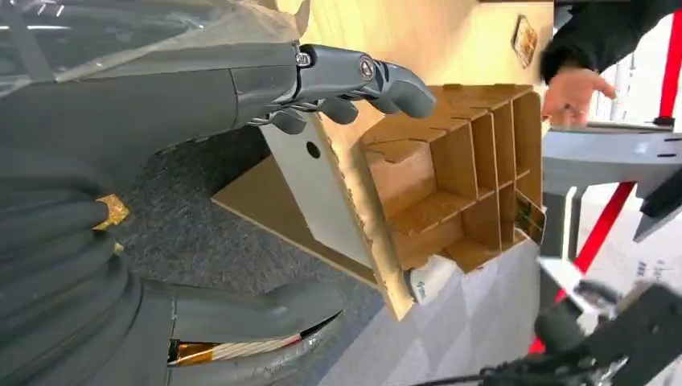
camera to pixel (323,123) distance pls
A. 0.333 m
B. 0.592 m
A
